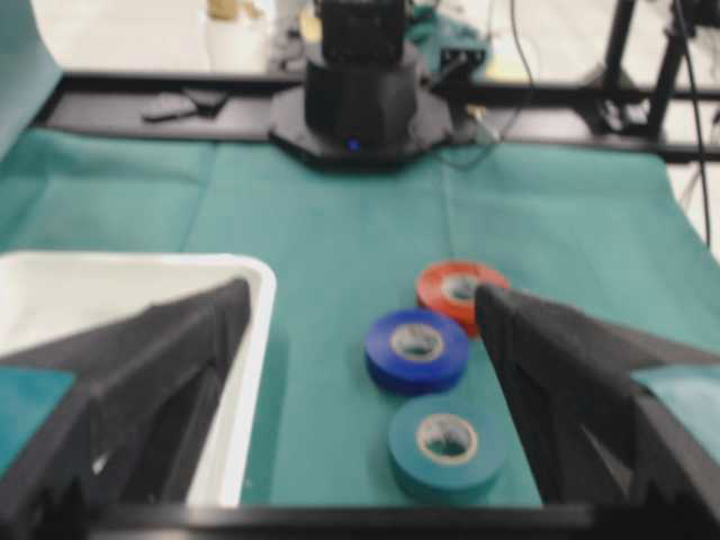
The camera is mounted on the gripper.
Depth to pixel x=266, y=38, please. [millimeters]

2496 mm

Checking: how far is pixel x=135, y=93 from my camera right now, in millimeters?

906 mm

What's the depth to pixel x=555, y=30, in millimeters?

2873 mm

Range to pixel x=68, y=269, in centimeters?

54.5 cm

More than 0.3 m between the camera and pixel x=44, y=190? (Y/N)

Y

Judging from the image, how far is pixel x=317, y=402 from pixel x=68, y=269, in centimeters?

22.0 cm

